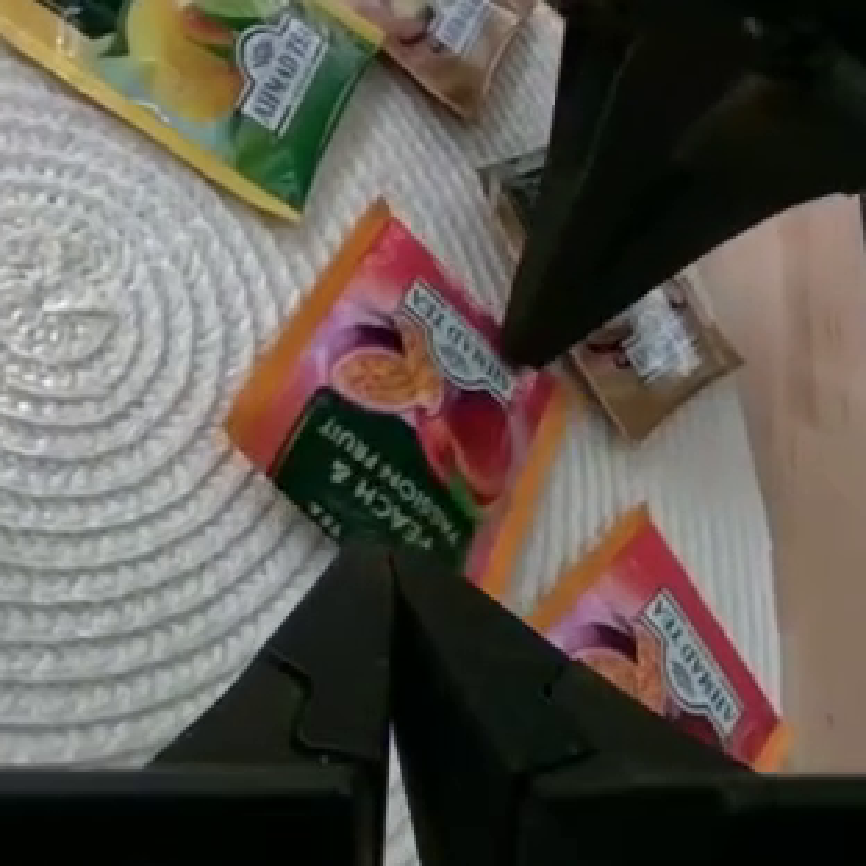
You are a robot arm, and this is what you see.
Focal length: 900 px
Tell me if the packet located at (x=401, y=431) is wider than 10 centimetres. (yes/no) No.
